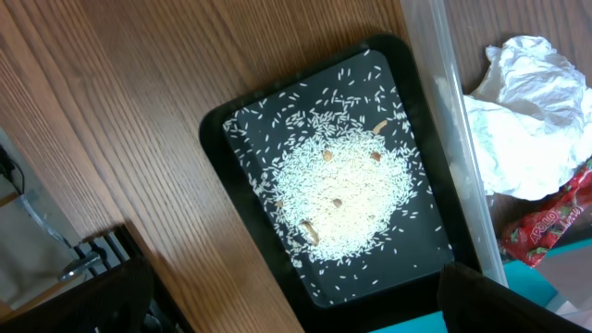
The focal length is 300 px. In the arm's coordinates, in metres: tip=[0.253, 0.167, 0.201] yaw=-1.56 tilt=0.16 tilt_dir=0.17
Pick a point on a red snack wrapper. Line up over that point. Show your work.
Red snack wrapper: at (531, 235)
Spot straight below the gripper: (304, 136)
Offset right in the image ≈ 0.215 m
Offset up in the image ≈ -0.083 m
Image right, in the arm's axes = (cos(yaw), sin(yaw)) = (cos(-1.56), sin(-1.56)) = (0.011, -1.000)
Image up, in the arm's axes = (-sin(yaw), cos(yaw)) = (1.000, 0.011)
Move = offset right * image right + offset up * image up = 0.215 * (0.011, -1.000) + (-0.083) * (1.000, 0.011) = (-0.081, -0.216) m
Goal = tip + move = (0.253, 0.167) + (-0.081, -0.216) = (0.172, -0.049) m
Distance to move = sqrt((-0.081)^2 + (-0.216)^2) = 0.231 m
Lined up before the move (within 0.02 m)? 0.231 >= 0.02, so no
